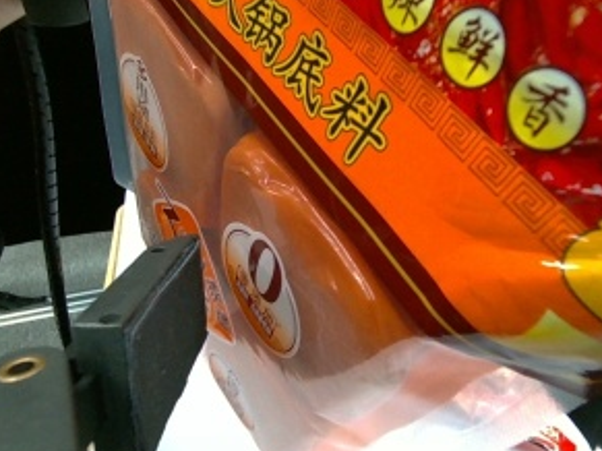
Q: I want to know how far point x=110, y=381 is from the camera. (in inches) Number only.
A: 2.8
Q: Compare the depth of point x=408, y=168 and point x=71, y=245; which is closer to the camera?
A: point x=408, y=168
Q: Please give distance of point x=342, y=191 from point x=400, y=209. (in inches) Number only.
A: 0.4
